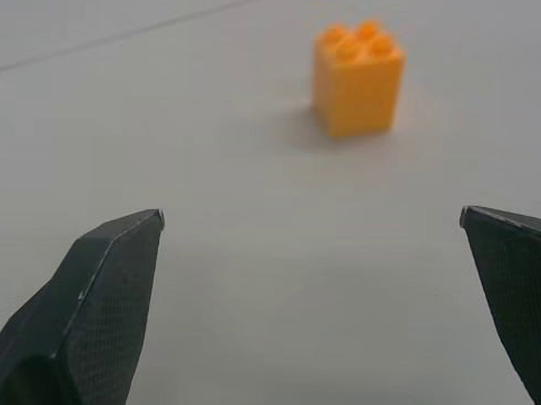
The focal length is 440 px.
Operator: Can you estimate how wide the orange-yellow cube at pixel column 356, row 77 actually is? Reply in plain English.
Robot: Width-wise, the orange-yellow cube at pixel column 356, row 77 comes in at 3.8 centimetres.
Operator: What's the depth to the orange-yellow cube at pixel column 356, row 77? Reply in plain English.
Robot: The estimated depth of the orange-yellow cube at pixel column 356, row 77 from the camera is 17.2 centimetres.
